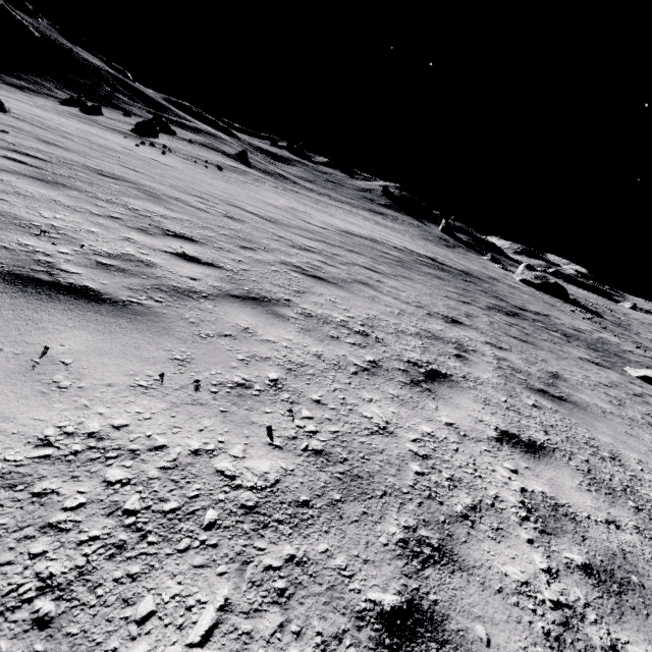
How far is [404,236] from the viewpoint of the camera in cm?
3238

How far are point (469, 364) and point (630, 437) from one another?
229cm

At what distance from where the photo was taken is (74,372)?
166 centimetres

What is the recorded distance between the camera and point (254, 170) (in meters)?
40.1

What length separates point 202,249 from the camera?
15.7 feet

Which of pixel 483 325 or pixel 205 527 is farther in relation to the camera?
pixel 483 325

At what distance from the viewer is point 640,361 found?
591 inches

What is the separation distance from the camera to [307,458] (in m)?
1.71

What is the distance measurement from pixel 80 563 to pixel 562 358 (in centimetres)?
1008

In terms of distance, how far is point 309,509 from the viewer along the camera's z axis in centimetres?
143

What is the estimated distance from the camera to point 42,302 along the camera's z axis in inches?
83.0

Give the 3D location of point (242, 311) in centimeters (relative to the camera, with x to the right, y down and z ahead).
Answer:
(-83, -15, 324)

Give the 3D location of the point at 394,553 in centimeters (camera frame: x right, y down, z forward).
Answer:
(29, 97, 138)

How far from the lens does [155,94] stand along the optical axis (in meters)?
69.4

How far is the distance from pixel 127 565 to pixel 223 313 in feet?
7.30

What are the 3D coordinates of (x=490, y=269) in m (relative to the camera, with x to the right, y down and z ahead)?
(21.35, -7.34, 42.31)

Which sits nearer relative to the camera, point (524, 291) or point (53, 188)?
point (53, 188)

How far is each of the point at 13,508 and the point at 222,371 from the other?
1215 mm

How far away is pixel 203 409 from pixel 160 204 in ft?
20.9

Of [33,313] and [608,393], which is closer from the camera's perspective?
[33,313]

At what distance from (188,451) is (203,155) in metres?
34.1

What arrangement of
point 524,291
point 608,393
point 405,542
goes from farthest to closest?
1. point 524,291
2. point 608,393
3. point 405,542

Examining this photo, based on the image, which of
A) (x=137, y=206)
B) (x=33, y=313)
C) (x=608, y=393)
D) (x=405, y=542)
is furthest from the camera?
(x=608, y=393)
